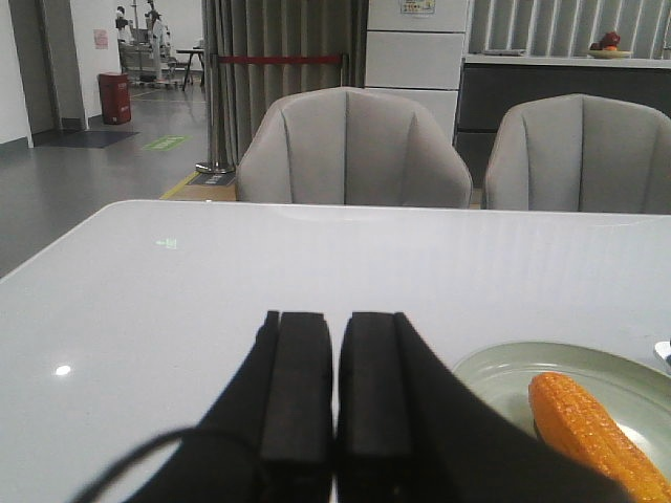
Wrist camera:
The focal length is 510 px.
[INFO] sensor-to-pixel (462, 472) distance: 6.3 cm.
[INFO] camera depth of pixel (586, 337): 50.4 cm.
[INFO] range to pixel (576, 376): 42.3 cm.
[INFO] dist pixel (586, 337) to pixel (356, 92): 79.4 cm.
[INFO] proximity winner pixel (639, 266) vs pixel (367, 356): Pixel (367, 356).
[INFO] depth of pixel (356, 92): 115.4 cm.
